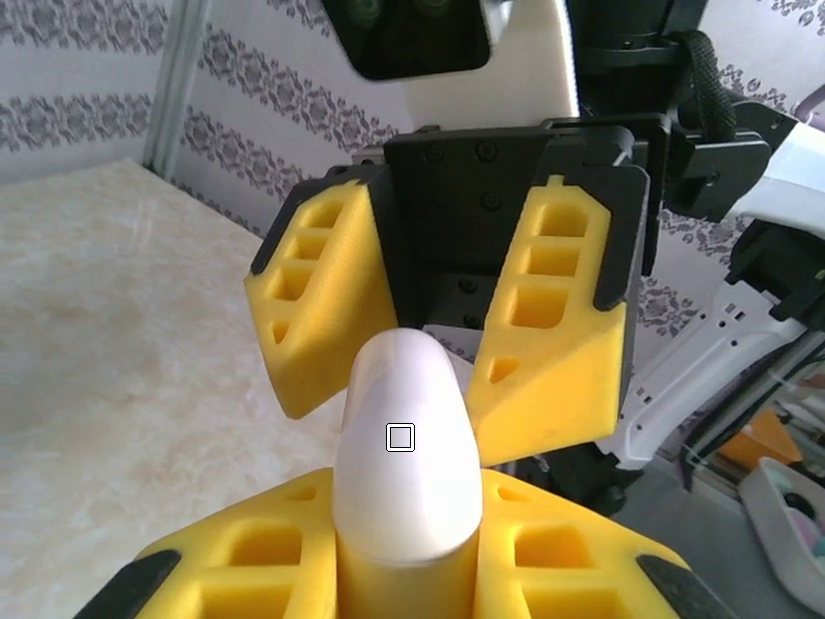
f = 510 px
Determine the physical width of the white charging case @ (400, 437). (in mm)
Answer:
20
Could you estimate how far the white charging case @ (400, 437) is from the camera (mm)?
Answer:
69
